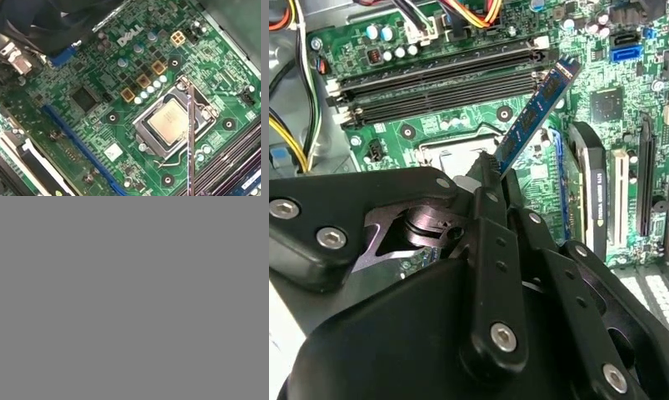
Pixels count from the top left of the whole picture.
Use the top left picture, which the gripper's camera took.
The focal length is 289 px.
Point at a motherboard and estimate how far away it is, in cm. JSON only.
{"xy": [88, 109], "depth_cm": 25.7}
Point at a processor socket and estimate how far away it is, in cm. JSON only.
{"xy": [166, 120], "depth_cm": 25.7}
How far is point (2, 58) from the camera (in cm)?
22.8
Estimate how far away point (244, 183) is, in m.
0.247
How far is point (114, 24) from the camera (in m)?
0.264
